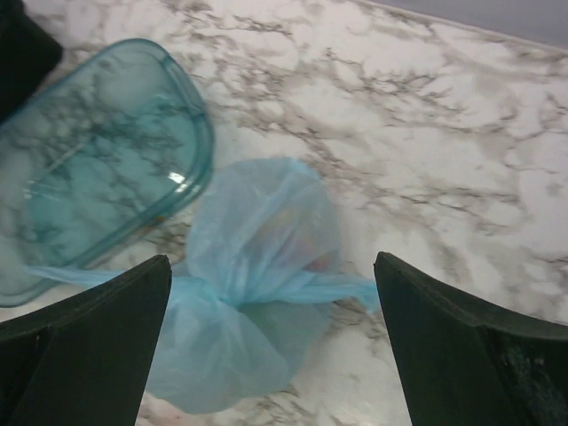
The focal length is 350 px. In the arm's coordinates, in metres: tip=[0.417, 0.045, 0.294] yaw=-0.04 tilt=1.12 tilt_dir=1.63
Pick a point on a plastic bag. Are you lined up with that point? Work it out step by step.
Plastic bag: pixel (257, 280)
Going straight down, the gripper lands at: (320, 282)
Error right in the image: about -0.050 m
Error up in the image: about 0.001 m
Image right, in the arm's axes = (cos(yaw), sin(yaw)) = (cos(-0.04), sin(-0.04)) = (0.999, -0.040)
Image up, in the arm's axes = (-sin(yaw), cos(yaw)) = (0.040, 0.999)
Move = error right * image right + error up * image up = -0.050 * (0.999, -0.040) + 0.001 * (0.040, 0.999) = (-0.050, 0.003) m
Goal = tip + move = (0.417, 0.045) + (-0.050, 0.003) = (0.367, 0.048) m
Distance to move = sqrt((-0.050)^2 + 0.003^2) = 0.050 m
Lined up (within 0.02 m)? 0.050 >= 0.02, so no
